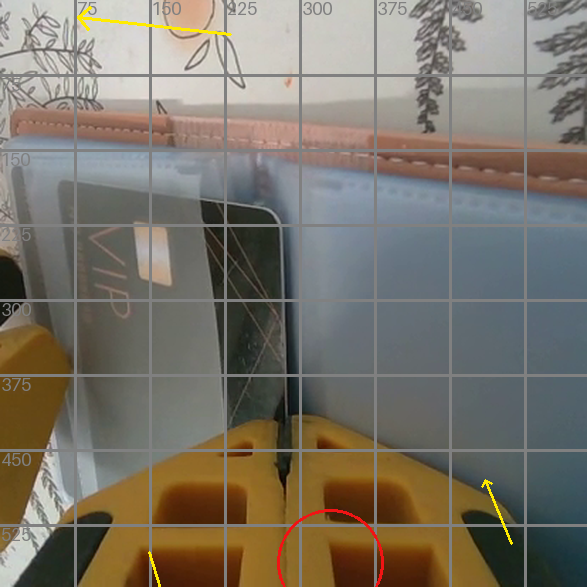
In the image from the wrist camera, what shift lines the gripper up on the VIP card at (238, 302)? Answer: left 8 millimeters, then up 23 millimeters
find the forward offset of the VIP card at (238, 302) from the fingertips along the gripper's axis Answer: 9 millimeters
